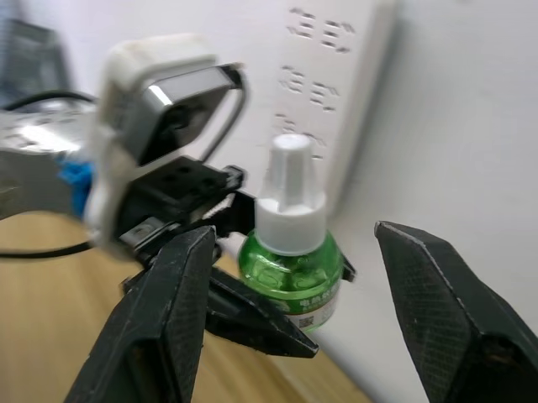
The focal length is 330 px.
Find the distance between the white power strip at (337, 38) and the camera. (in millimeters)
223 mm
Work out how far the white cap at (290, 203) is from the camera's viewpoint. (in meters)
0.12 m
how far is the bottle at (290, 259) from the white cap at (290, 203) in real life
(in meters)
0.02 m
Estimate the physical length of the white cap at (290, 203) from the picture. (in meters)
0.05 m
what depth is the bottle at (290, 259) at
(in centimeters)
13 cm
